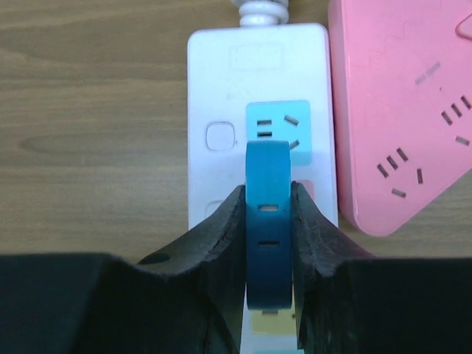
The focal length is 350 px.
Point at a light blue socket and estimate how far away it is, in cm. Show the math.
Pixel: (278, 121)
Edges: (246, 136), (311, 132)
Size in pixels = √((311 − 246)² + (136 − 132)²) = 65 px
True size ≈ 3.3 cm
Depth = focal length × true size / size in pixels = 350 × 3.3 / 65 = 17.8 cm
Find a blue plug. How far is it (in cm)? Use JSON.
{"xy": [268, 225], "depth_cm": 12.5}
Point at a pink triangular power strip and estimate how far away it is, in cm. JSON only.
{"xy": [431, 112], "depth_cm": 17.3}
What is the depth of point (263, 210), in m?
0.126
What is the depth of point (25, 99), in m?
0.223
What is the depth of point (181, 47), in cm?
22.0
